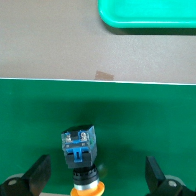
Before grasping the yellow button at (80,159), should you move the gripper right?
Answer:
Nope
